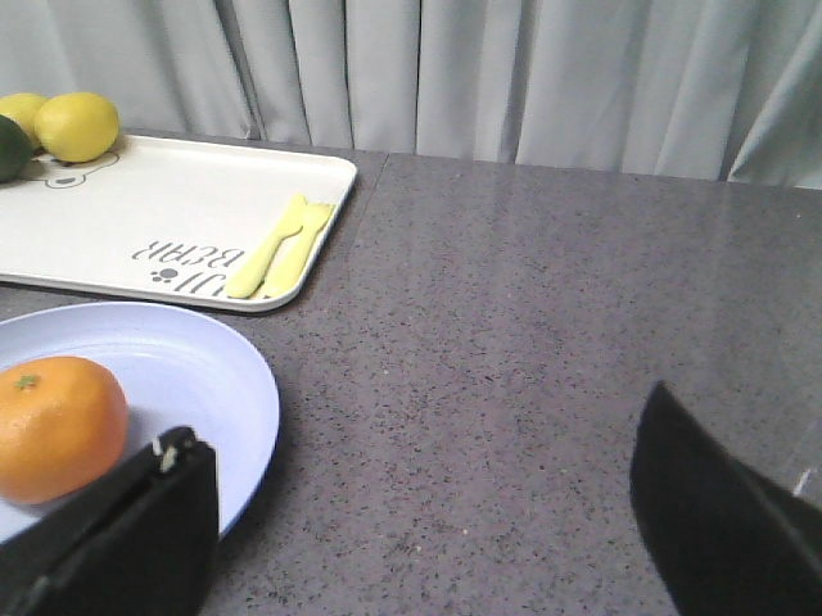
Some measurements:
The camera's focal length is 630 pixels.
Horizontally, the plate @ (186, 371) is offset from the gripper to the left.
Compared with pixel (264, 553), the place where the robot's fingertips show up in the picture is higher.
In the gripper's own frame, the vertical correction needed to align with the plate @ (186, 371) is 11.2 cm down.
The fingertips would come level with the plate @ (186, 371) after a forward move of 25.2 cm.
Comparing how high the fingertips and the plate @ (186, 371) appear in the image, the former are lower.
